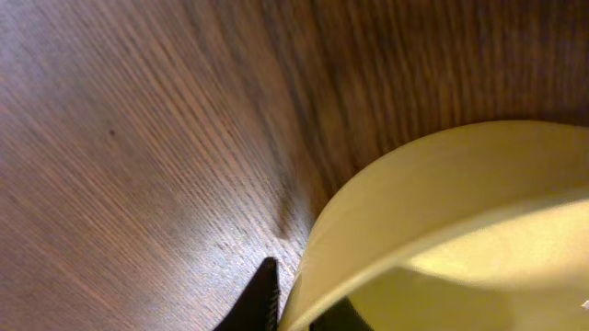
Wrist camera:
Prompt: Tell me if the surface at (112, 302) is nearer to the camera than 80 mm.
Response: no

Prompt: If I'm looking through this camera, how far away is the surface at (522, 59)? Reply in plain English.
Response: It's roughly 69 mm from the lens.

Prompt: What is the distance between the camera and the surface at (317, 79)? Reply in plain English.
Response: 75 mm, roughly.

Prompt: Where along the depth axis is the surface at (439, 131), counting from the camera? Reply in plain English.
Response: I'd say 79 mm.

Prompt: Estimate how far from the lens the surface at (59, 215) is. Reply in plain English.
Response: The camera is 104 mm from the surface at (59, 215).

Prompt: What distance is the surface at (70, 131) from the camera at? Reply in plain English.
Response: Roughly 87 mm.

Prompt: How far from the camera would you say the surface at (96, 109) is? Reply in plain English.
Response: It's about 83 mm away.

